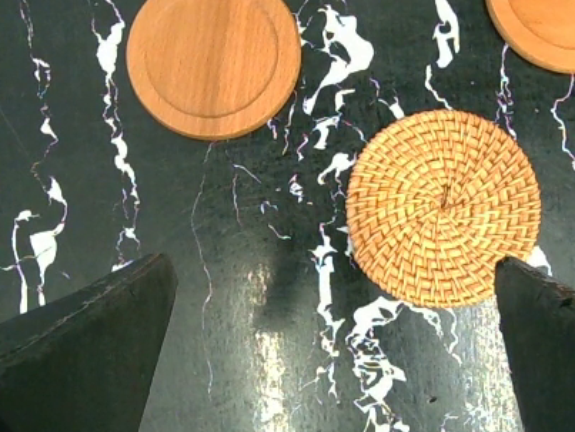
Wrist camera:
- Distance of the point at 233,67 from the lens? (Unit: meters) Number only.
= 0.287
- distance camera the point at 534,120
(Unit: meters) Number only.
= 0.275
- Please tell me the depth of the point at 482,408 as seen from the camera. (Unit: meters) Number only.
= 0.270
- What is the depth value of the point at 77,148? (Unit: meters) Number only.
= 0.300
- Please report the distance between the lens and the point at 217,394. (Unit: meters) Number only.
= 0.285
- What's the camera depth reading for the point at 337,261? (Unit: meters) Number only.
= 0.282
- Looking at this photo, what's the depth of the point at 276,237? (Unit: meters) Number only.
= 0.286
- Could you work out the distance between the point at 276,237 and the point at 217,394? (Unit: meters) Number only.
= 0.084
